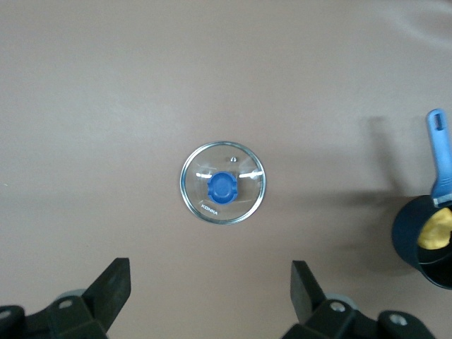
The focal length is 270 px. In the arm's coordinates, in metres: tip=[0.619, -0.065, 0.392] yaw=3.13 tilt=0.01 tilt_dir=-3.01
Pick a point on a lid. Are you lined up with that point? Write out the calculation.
Lid: at (224, 183)
Going straight down, the gripper lands at: (220, 190)
Error right in the image ~ 0.008 m
Error up in the image ~ 0.013 m
Image right, in the arm's axes = (cos(yaw), sin(yaw)) = (cos(3.13), sin(3.13)) = (-1.000, 0.012)
Image up, in the arm's axes = (-sin(yaw), cos(yaw)) = (-0.012, -1.000)
Move = error right * image right + error up * image up = 0.008 * (-1.000, 0.012) + 0.013 * (-0.012, -1.000) = (-0.008, -0.013) m
Goal = tip + move = (0.619, -0.065) + (-0.008, -0.013) = (0.611, -0.078) m
Length of the move = sqrt((-0.008)**2 + (-0.013)**2) = 0.015 m
Lined up (within 0.02 m)? 0.015 < 0.02, so yes
